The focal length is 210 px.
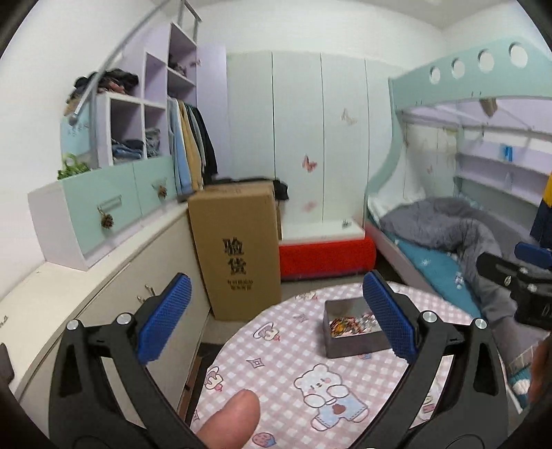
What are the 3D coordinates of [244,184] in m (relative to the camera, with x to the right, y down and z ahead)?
(-0.201, -0.178, 1.275)

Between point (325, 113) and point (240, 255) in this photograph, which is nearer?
point (240, 255)

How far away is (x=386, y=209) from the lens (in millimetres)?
1556

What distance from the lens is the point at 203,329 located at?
1.075 metres

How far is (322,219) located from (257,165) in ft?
2.302

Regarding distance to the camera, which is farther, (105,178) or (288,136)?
(288,136)

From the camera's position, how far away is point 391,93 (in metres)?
1.413

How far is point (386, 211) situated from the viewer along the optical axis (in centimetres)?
152.7

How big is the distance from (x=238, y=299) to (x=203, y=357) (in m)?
0.425

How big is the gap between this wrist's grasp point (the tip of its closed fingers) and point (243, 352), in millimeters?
302

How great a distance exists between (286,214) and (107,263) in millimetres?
1417

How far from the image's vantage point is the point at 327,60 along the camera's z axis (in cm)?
136.8

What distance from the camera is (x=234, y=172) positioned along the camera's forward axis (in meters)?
1.654

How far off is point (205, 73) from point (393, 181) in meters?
1.798

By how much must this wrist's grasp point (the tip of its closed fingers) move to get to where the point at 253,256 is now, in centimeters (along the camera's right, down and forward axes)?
(-12.4, 18.8, 97.3)

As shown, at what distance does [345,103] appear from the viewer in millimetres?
1484

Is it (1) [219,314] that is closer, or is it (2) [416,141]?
(1) [219,314]

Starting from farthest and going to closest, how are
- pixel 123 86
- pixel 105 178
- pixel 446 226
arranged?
pixel 446 226 → pixel 123 86 → pixel 105 178

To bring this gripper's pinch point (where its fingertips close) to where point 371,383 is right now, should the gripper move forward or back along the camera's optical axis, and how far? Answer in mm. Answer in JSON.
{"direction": "forward", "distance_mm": 105}

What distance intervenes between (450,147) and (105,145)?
259.5 centimetres

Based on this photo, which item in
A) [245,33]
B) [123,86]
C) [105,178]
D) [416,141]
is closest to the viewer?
[105,178]

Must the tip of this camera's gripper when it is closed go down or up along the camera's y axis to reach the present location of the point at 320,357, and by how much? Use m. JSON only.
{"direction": "down", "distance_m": 0.219}

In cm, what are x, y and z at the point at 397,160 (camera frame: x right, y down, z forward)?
(105.0, -46.3, 160.5)

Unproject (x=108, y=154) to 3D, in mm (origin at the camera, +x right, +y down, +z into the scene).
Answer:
(-613, -213, 573)

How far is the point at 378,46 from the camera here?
1.302 metres

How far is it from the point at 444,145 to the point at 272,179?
1.735 meters

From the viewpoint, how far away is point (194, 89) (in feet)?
4.417
